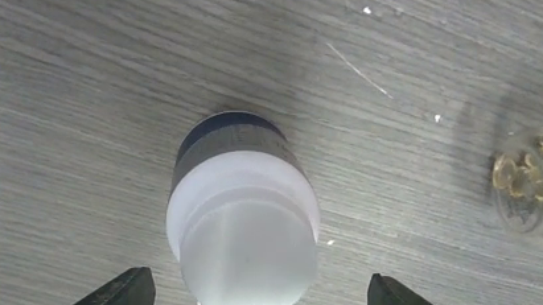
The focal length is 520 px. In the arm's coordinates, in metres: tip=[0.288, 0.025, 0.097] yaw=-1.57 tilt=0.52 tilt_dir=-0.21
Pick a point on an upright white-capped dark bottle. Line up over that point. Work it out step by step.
Upright white-capped dark bottle: at (245, 221)
Spot straight below the gripper: (257, 281)
Gap right in the image ~ -0.004 m
Gap up in the image ~ 0.020 m
Image right, in the arm's axes = (cos(yaw), sin(yaw)) = (cos(-1.57), sin(-1.57)) = (0.001, -1.000)
Image up, in the arm's axes = (-sin(yaw), cos(yaw)) = (1.000, 0.001)
Move = gap right * image right + gap up * image up = -0.004 * (0.001, -1.000) + 0.020 * (1.000, 0.001) = (0.020, 0.004) m
Goal = tip + move = (0.288, 0.025) + (0.020, 0.004) = (0.308, 0.029) m
Length of the move = sqrt(0.020**2 + 0.004**2) = 0.02040 m
Already lined up (within 0.02 m)? 0.02040 >= 0.02, so no
